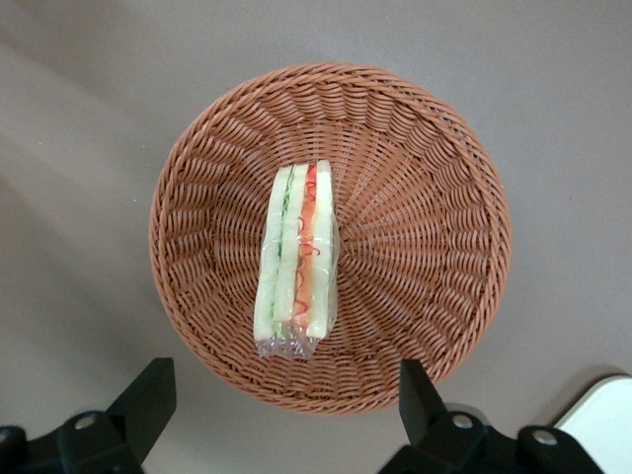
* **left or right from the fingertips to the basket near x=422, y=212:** Right.
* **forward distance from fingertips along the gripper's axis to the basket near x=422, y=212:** 0.183 meters.
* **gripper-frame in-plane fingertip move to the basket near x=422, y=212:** Right by 0.104 meters; up by 0.049 meters.
